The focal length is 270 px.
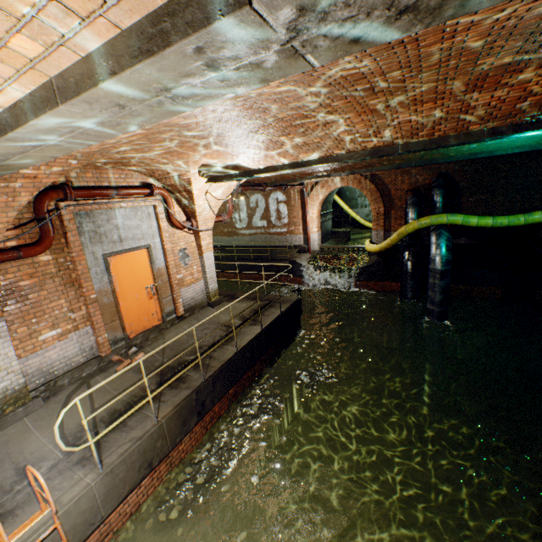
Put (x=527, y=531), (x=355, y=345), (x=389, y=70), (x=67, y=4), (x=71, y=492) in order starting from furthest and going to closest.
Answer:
(x=355, y=345), (x=527, y=531), (x=71, y=492), (x=389, y=70), (x=67, y=4)

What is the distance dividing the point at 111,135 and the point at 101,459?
4.84 m

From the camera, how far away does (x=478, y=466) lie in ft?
29.0

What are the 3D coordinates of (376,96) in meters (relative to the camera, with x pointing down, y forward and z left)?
(-2.11, 3.28, -1.28)

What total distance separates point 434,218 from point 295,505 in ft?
35.5

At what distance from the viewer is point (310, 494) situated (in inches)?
320

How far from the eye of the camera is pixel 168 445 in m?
5.08

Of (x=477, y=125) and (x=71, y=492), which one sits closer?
(x=71, y=492)

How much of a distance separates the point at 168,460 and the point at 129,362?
2.25 meters

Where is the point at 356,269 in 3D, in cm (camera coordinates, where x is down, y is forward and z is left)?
(-6, 1368, -430)

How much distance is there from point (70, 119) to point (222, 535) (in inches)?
357

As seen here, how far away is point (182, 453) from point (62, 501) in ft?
7.00

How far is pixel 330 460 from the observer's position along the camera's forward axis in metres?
9.17

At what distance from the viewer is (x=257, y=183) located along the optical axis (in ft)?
39.6

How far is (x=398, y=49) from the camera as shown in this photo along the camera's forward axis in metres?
2.04

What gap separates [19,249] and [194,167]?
370cm

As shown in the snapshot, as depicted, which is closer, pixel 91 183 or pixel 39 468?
pixel 39 468

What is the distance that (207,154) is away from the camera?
553 centimetres

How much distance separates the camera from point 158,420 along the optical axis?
16.4 feet

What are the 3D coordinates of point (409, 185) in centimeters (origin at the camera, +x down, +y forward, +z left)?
(-431, 1358, -694)

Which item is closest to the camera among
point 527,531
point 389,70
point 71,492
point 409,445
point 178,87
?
point 178,87

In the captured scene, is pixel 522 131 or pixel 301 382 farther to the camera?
pixel 301 382

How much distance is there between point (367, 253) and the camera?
1573cm
